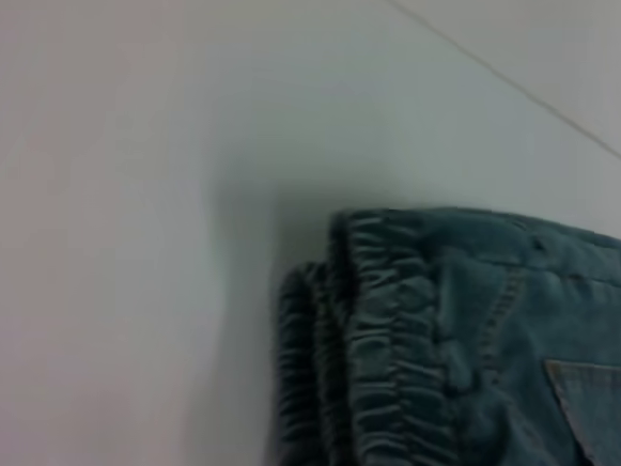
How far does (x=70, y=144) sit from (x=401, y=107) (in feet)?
0.619

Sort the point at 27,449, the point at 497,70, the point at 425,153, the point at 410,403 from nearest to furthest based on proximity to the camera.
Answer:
the point at 27,449, the point at 410,403, the point at 425,153, the point at 497,70

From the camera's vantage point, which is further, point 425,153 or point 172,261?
point 425,153

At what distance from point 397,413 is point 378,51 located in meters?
0.217

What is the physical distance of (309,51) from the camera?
1.083 feet

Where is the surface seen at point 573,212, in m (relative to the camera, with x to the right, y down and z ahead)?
(0.173, -0.014, 0.432)

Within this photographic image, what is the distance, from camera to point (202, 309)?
24.4 centimetres

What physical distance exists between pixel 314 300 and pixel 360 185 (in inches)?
3.05

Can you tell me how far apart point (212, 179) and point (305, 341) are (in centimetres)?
7.6

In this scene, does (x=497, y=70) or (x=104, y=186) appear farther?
(x=497, y=70)

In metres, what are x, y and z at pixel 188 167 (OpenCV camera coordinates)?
(-0.049, -0.026, 0.262)

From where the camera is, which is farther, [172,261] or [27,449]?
[172,261]

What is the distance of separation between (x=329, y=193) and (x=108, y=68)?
110mm

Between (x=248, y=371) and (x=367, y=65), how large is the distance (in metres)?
0.189

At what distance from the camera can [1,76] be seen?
0.749 feet

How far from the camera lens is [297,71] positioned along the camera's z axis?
320 millimetres

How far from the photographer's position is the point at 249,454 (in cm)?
23.3

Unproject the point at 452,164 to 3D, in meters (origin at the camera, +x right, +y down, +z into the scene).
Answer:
(0.080, -0.039, 0.369)

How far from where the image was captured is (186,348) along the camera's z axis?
235 mm

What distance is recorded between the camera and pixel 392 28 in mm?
384

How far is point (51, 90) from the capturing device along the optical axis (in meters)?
0.238

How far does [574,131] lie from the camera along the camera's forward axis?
0.479 meters

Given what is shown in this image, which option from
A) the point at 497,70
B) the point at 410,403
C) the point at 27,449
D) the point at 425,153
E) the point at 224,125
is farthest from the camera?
the point at 497,70
